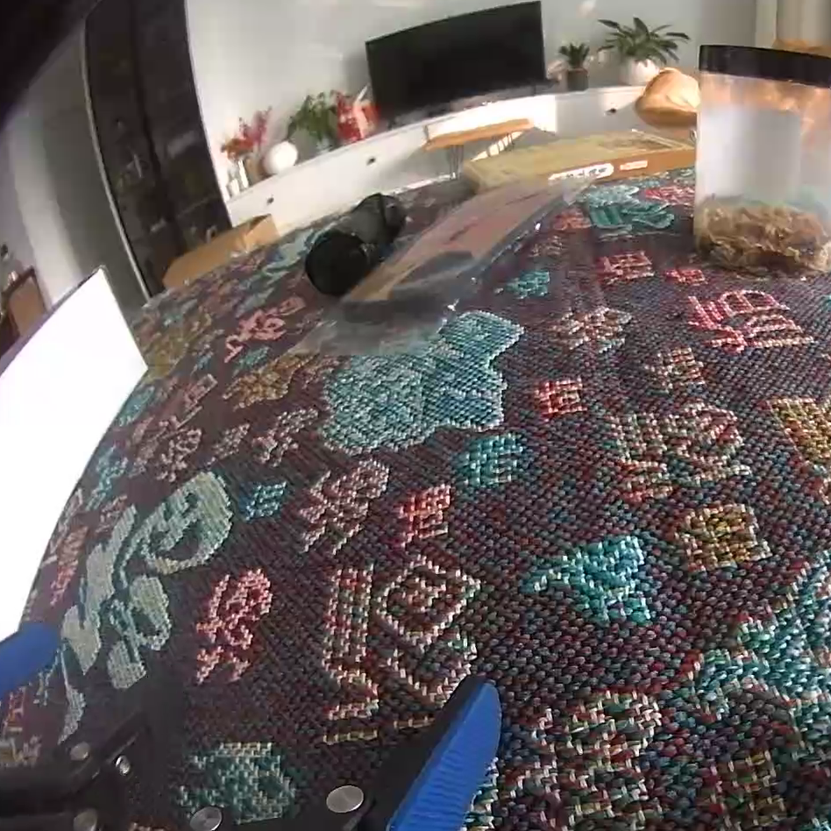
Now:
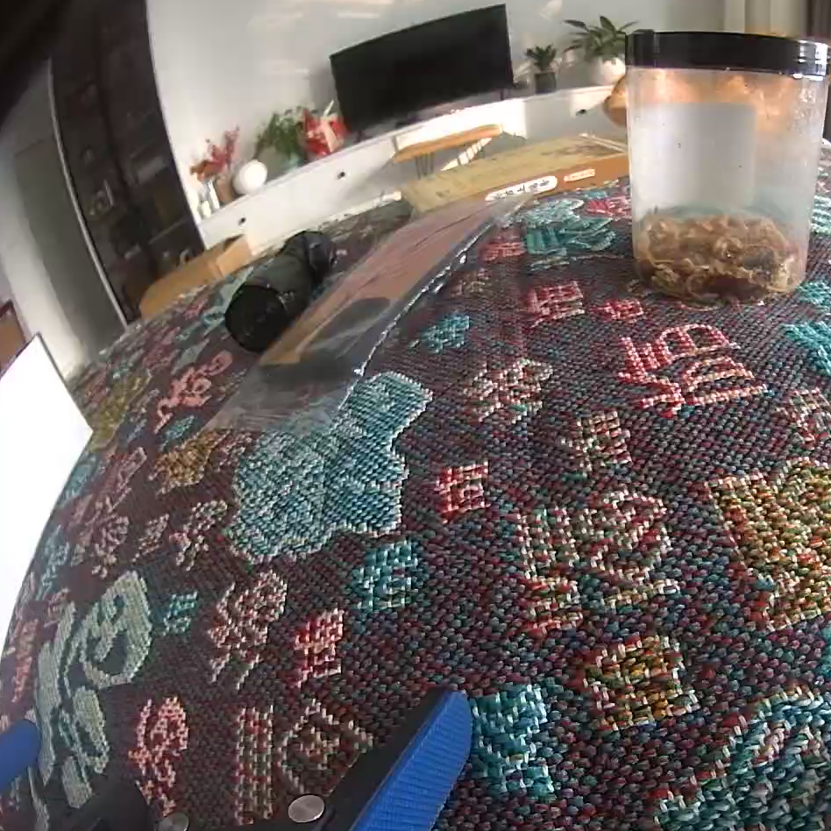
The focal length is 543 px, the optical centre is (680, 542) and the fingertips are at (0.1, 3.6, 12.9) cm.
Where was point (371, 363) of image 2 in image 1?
[461, 304]
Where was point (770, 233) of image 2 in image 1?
[812, 223]
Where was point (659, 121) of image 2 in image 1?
[723, 123]
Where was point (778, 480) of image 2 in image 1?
[825, 404]
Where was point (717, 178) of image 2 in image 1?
[768, 174]
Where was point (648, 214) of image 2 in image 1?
[706, 200]
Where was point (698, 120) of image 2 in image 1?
[754, 124]
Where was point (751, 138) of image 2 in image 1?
[798, 142]
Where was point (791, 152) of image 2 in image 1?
out of view
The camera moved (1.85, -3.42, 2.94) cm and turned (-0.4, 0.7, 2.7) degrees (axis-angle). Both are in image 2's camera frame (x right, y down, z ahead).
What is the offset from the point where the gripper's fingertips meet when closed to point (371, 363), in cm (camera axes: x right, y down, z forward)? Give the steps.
In image 1: (461, 304)
Lens distortion: too large to triangulate
Depth ≈ 20.0 cm
Right of the camera ≈ -13.5 cm
Down from the camera ≈ -7.8 cm
From the fingertips = (right, down, depth) - fingertips = (-13.5, -7.8, 20.0) - (0.1, 3.6, 12.9) = (-13.6, -11.4, 7.1) cm
Would closing now pinch that exact spot? no
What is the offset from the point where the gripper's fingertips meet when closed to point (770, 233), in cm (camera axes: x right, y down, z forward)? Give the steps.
In image 1: (812, 223)
Lens distortion: too large to triangulate
Depth ≈ 19.8 cm
Right of the camera ≈ 3.8 cm
Down from the camera ≈ -12.9 cm
From the fingertips = (right, down, depth) - fingertips = (3.8, -12.9, 19.8) - (0.1, 3.6, 12.9) = (3.7, -16.5, 6.9) cm
Would closing now pinch that exact spot? no
